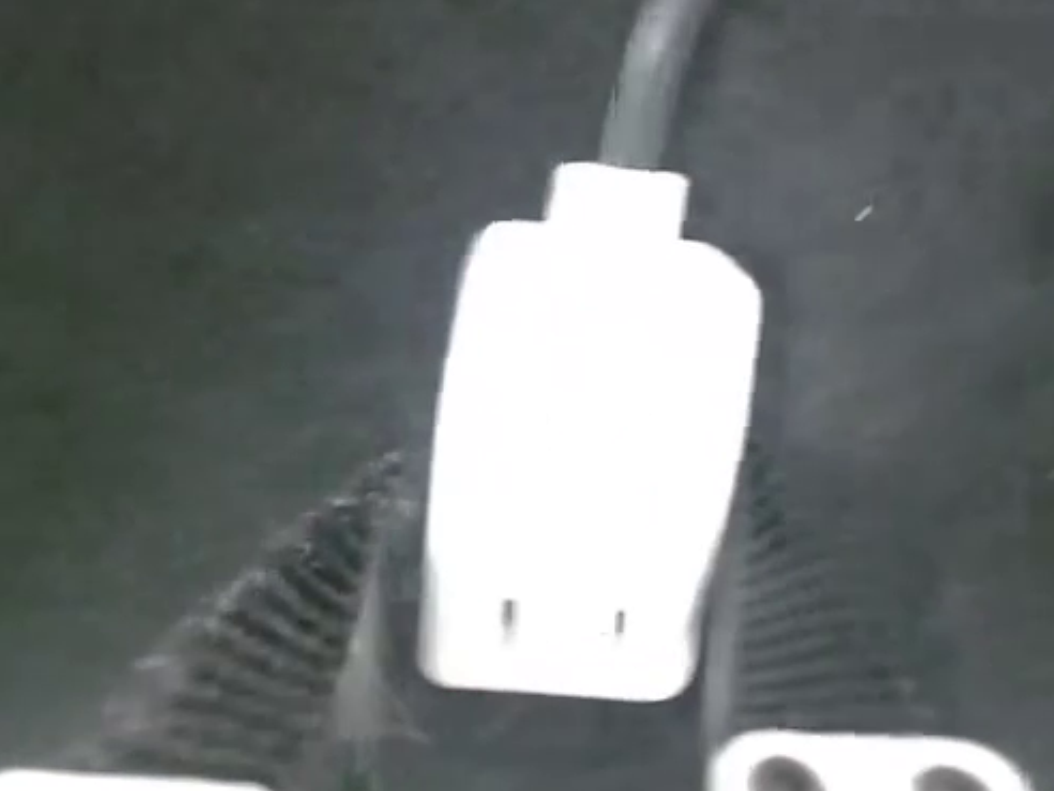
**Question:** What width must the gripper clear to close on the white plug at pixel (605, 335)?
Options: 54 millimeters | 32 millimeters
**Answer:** 32 millimeters

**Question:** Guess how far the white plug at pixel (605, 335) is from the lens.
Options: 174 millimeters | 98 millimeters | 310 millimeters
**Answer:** 98 millimeters

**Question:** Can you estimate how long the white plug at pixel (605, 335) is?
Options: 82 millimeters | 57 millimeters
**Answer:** 57 millimeters

